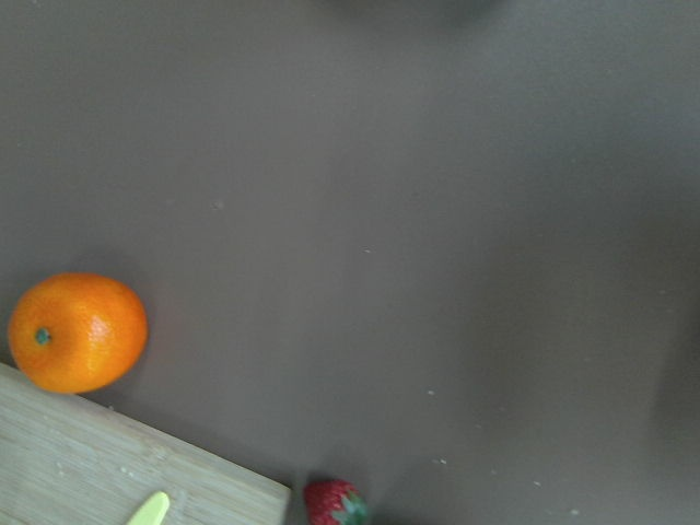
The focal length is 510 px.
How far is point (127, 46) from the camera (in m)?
0.338
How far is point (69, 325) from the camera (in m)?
0.283
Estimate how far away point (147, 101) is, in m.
0.334
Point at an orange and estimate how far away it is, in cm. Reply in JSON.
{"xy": [79, 327], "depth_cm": 28.3}
